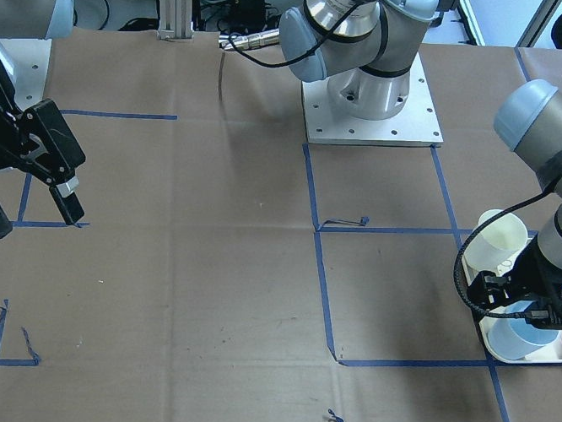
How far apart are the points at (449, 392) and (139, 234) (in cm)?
53.1
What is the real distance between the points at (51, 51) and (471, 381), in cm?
96.4
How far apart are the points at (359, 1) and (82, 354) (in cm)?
63.8
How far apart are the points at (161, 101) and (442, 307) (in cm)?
62.0
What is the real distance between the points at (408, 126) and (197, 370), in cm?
61.4
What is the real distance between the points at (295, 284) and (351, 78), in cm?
41.4
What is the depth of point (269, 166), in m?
1.05
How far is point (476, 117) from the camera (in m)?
1.13
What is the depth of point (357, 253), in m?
0.96
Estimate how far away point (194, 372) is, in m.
0.85
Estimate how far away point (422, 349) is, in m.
0.88
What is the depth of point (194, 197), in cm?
100.2
